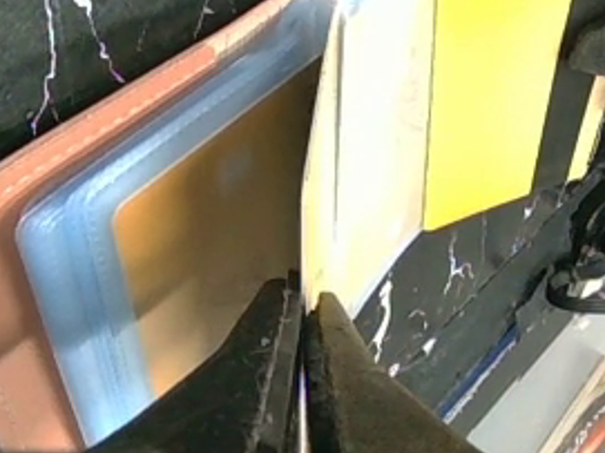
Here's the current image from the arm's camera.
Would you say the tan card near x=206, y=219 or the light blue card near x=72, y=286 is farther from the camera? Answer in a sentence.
It's the tan card.
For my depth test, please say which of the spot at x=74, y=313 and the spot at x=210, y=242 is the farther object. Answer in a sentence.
The spot at x=210, y=242 sits farther back.
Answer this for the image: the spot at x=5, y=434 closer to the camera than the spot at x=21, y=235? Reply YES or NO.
NO
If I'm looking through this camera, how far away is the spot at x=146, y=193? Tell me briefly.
Looks like 14 centimeters.
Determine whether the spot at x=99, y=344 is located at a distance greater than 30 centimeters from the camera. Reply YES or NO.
NO
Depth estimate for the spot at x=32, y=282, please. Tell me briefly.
13 centimeters or so.
